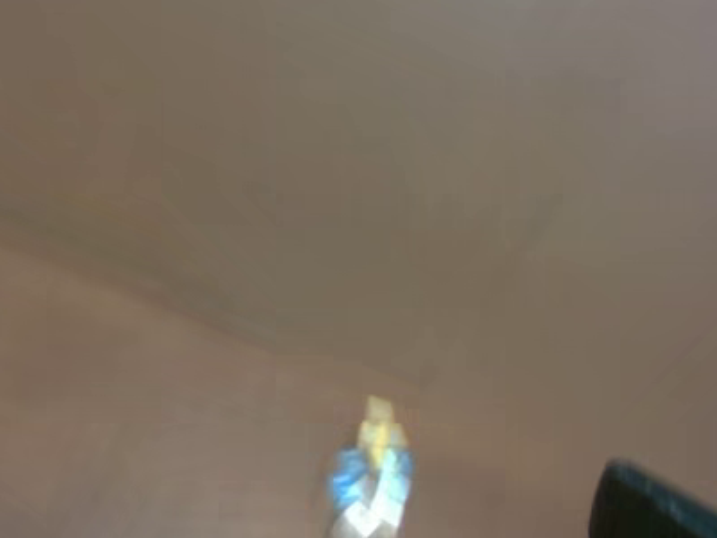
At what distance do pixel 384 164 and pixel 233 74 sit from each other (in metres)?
0.184

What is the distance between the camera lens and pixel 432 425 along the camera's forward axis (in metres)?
0.770

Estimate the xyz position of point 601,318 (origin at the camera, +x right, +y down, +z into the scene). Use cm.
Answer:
(29.0, 6.1, 74.7)

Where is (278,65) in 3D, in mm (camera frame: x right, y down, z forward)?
(-82, -205, 589)

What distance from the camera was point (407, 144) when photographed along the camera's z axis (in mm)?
633

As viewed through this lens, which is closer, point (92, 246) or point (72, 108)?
point (72, 108)

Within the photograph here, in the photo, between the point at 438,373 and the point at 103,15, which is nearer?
the point at 103,15

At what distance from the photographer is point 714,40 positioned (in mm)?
602

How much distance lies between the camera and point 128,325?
640 mm

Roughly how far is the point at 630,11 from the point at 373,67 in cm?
23.9

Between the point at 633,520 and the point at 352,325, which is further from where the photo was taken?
the point at 352,325

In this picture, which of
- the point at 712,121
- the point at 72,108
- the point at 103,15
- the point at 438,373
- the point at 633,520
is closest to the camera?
the point at 633,520

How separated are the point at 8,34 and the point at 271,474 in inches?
20.67

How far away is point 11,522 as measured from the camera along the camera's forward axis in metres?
0.399

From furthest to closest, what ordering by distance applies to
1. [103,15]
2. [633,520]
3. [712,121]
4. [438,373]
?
1. [438,373]
2. [712,121]
3. [103,15]
4. [633,520]

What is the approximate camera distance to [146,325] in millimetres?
656

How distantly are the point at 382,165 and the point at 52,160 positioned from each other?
0.370 metres

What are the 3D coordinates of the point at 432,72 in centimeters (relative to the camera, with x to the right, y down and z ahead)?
(7.1, -19.5, 60.0)

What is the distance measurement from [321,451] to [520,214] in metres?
0.341

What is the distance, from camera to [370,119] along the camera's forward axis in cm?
61.8

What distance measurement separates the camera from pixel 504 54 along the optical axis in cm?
59.6

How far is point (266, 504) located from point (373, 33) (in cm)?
46.4

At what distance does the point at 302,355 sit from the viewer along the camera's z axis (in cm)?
75.5
